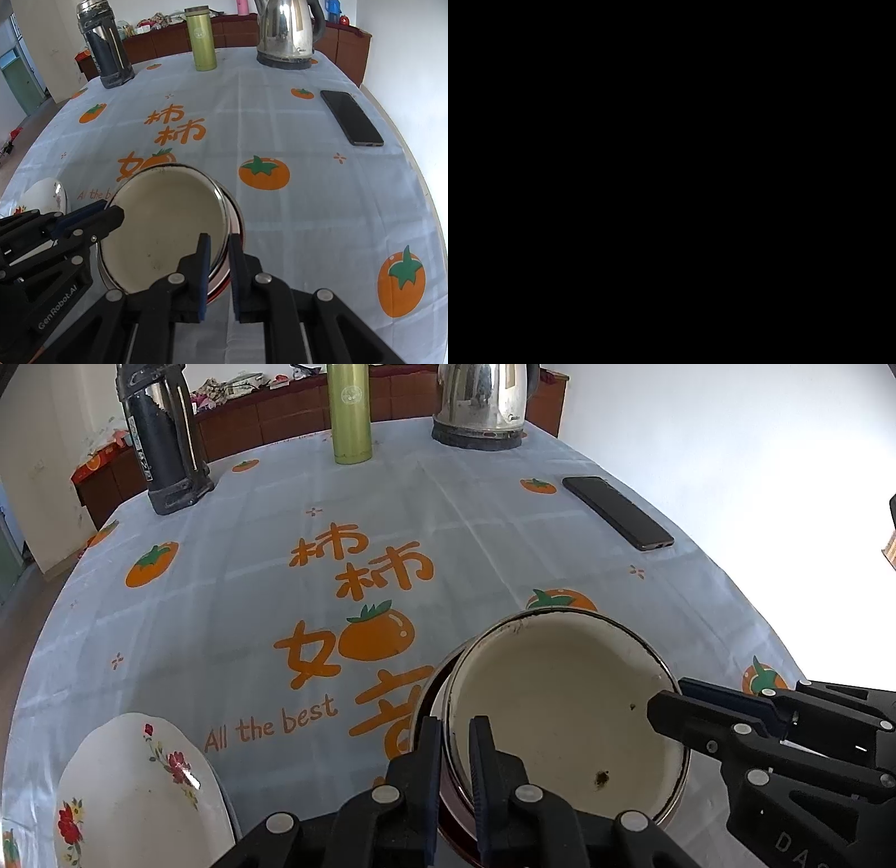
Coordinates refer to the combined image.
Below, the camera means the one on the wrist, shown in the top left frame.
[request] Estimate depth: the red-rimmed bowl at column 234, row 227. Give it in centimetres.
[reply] 13.3 cm
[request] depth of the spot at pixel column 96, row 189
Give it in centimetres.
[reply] 26.5 cm
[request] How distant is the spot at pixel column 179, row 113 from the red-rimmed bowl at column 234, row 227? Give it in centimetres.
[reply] 28.9 cm
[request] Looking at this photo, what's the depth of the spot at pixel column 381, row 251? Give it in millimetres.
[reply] 166 mm
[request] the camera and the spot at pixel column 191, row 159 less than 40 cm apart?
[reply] Yes
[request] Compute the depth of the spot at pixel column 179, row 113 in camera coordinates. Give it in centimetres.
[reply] 35.6 cm
